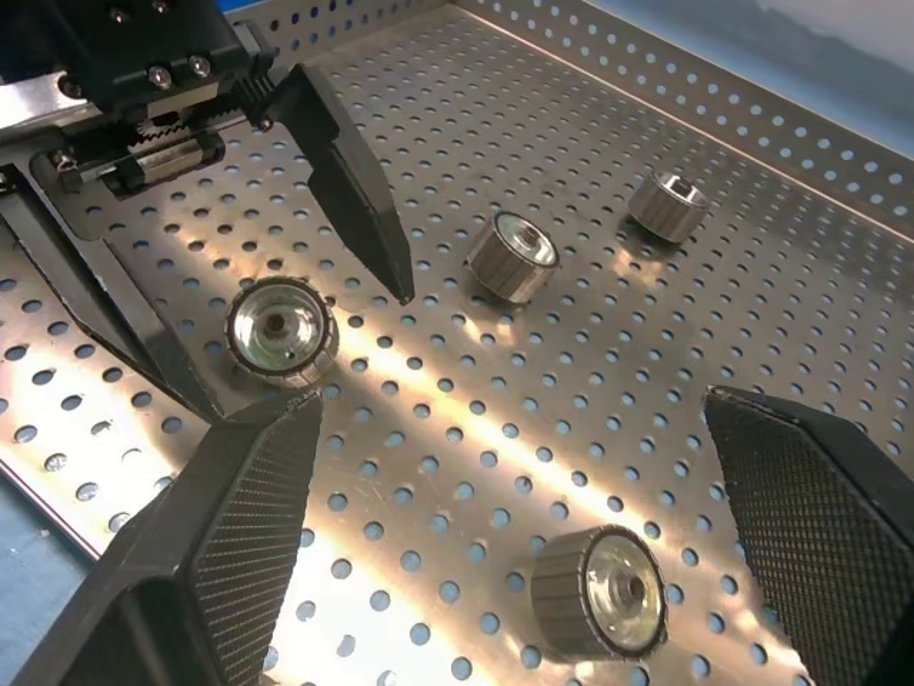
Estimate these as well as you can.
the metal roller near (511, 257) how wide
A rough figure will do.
4 centimetres
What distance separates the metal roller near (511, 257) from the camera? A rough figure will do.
25 centimetres
